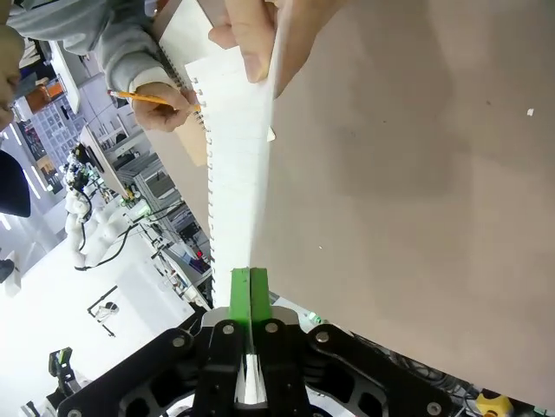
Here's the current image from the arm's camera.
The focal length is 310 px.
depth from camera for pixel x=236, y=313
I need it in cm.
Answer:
About 11.8 centimetres
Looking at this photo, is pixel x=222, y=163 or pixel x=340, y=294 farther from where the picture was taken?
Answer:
Pixel x=340, y=294
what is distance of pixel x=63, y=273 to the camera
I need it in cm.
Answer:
About 218.2 centimetres
